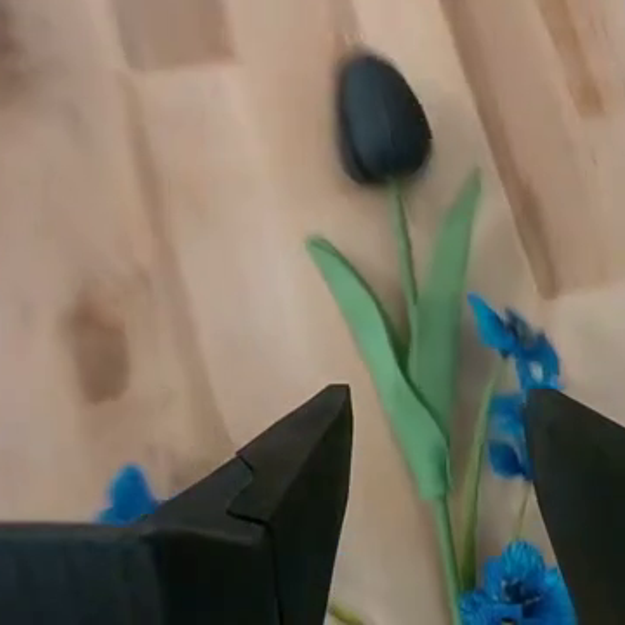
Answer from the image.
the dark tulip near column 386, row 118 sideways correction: left 1.3 cm
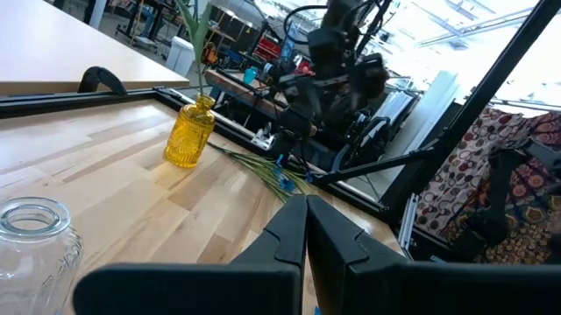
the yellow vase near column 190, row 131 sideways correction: left 17.0 cm
